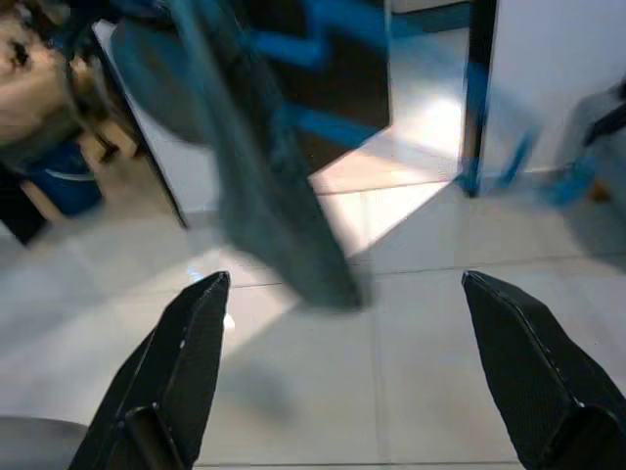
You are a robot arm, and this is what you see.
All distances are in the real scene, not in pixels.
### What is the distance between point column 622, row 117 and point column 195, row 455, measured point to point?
approximately 113.6 cm

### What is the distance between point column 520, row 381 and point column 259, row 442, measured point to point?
approximately 88.2 cm

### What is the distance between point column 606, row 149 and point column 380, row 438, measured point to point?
approximately 85.3 cm

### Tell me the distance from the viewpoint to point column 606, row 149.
approximately 94.3 cm

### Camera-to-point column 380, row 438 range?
approximately 82.1 cm

